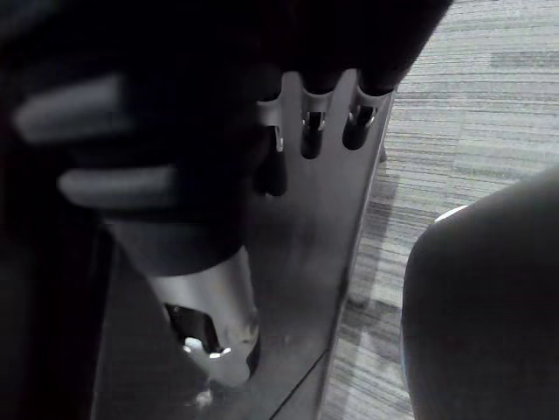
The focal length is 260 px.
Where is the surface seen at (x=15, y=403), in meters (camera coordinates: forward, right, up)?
(0.073, -0.074, -0.053)

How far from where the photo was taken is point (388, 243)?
2.045 feet

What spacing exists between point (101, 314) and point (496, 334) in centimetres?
19.0

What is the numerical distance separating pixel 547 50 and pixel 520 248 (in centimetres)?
65.4

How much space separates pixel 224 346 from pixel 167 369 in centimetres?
7.4

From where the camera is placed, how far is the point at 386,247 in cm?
62.5

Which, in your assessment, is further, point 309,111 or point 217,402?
point 217,402

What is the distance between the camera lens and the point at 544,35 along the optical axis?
19.87 inches

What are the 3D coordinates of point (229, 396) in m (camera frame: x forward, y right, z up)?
(0.179, -0.029, -0.121)

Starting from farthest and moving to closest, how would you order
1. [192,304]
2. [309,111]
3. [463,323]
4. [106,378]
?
[463,323], [309,111], [106,378], [192,304]

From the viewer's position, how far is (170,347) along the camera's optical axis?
0.413ft

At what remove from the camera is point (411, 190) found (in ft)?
1.995

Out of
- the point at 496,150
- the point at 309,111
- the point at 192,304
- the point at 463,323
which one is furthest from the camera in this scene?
the point at 496,150

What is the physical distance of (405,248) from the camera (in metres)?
0.604

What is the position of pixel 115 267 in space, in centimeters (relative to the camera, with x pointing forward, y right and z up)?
(8.8, -5.2, -1.6)

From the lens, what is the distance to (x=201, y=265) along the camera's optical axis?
2.37 inches

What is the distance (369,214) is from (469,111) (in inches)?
11.74

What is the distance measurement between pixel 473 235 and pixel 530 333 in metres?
0.054

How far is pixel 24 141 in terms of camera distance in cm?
6.0

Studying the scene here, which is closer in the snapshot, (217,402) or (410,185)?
(217,402)

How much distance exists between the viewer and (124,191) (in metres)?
0.052

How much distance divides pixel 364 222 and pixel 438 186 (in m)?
0.175

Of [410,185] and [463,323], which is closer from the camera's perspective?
[463,323]
